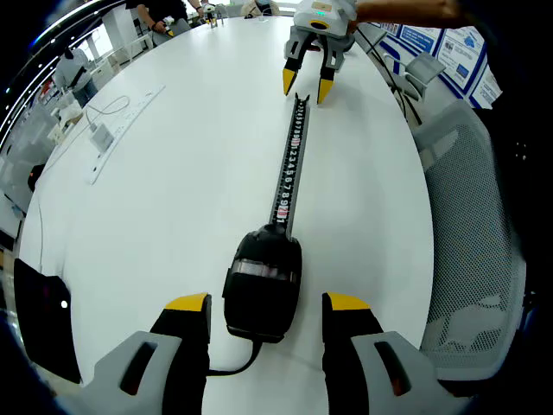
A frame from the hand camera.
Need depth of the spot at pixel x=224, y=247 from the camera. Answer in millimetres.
Roughly 193 mm from the viewpoint.
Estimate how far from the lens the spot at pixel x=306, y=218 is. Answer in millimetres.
It's about 206 mm away.
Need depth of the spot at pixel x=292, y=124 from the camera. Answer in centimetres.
It's about 25.6 cm away.
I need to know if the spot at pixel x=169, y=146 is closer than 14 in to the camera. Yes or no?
yes
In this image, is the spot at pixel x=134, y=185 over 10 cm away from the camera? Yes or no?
yes
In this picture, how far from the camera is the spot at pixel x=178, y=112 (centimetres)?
About 28.5 cm.
